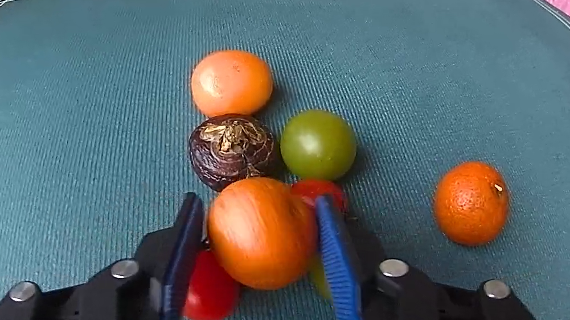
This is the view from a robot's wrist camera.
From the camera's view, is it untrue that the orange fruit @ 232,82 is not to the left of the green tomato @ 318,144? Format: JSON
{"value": "yes"}
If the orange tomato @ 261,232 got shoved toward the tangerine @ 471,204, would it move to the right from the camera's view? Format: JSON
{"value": "yes"}
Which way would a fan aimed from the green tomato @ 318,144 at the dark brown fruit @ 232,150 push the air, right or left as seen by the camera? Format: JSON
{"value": "left"}
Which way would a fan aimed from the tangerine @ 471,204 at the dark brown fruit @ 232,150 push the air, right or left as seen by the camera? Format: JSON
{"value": "left"}
